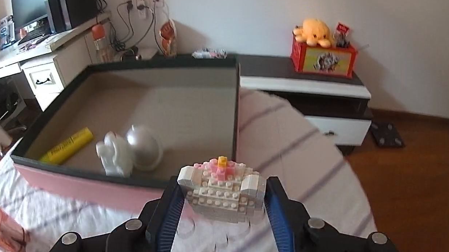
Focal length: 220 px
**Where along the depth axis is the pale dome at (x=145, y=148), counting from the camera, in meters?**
~0.221 m

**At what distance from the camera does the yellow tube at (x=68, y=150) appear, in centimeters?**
~25.3 cm

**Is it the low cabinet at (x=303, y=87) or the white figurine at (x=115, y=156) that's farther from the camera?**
The low cabinet

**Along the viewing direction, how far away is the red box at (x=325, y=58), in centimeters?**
~101.1 cm

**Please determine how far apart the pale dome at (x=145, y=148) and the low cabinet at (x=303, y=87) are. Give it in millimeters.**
~902 mm

